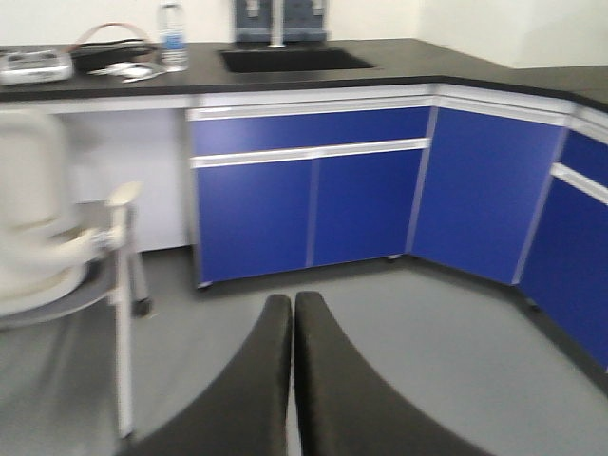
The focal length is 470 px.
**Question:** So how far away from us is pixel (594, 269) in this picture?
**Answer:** Approximately 1.32 m.

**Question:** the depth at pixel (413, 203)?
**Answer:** Approximately 1.69 m.

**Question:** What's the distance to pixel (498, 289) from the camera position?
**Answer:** Approximately 1.72 m.

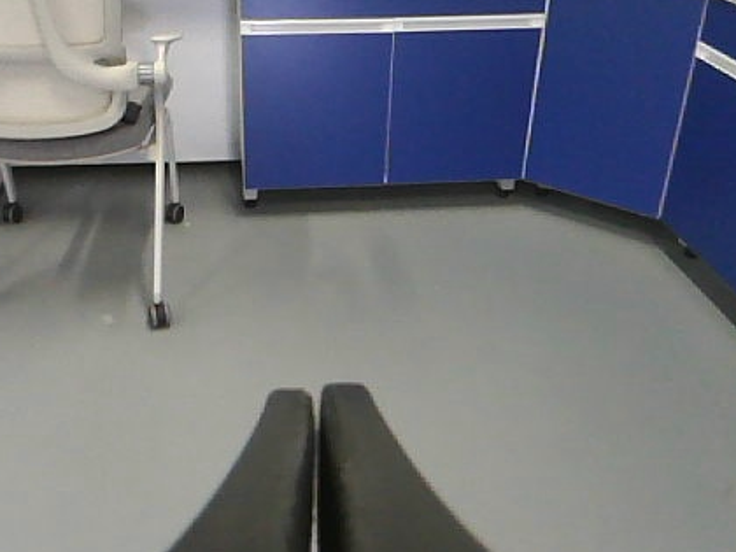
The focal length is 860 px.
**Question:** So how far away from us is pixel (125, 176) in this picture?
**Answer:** Approximately 2.52 m.

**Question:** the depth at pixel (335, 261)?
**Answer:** Approximately 2.12 m.

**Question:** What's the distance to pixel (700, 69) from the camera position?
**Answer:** Approximately 2.00 m.

